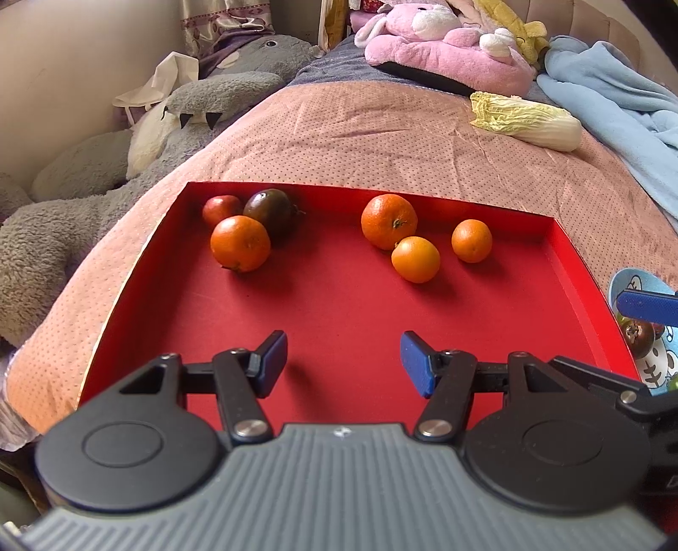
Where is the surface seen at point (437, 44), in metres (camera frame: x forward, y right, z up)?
(0.505, 0.187, 0.435)

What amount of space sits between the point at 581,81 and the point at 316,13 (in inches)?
57.09

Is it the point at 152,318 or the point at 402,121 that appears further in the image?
the point at 402,121

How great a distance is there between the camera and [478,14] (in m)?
0.851

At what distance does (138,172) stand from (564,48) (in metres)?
1.586

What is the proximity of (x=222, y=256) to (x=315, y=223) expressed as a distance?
0.277 feet

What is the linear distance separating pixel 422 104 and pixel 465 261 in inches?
13.69

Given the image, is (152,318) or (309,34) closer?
(152,318)

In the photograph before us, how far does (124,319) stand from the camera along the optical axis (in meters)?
0.145

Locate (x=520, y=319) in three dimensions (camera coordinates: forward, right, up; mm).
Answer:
(204, 130, -44)

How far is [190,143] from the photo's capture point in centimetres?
66.7

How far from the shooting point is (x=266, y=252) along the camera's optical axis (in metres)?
0.200

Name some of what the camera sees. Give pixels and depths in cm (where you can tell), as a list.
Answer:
- dark tomato (640, 337)
- tangerine (240, 243): 18.5 cm
- blue blanket (615, 89)
- grey plush (212, 102): 66.2 cm
- small red fruit (220, 209): 21.4 cm
- red tray (339, 314): 19.5 cm

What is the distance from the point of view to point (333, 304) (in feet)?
0.655

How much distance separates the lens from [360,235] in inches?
9.56

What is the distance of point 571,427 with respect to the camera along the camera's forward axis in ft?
0.158

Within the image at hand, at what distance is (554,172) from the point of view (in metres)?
0.371

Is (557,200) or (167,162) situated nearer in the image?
(557,200)
